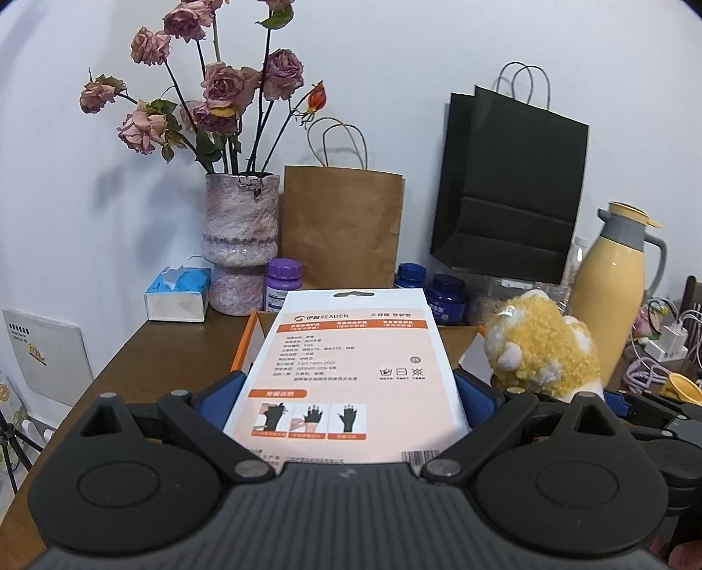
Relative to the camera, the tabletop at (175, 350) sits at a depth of 42.1 centimetres.
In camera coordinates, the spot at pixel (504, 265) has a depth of 53.6 centimetres.
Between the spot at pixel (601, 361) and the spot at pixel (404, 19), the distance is 71.3 centimetres.
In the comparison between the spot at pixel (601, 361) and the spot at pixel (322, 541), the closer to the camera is the spot at pixel (322, 541).
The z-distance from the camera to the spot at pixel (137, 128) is 32.0 centimetres.
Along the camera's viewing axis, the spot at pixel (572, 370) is 15.4 centimetres out.
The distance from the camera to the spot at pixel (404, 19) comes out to 45.8 centimetres.
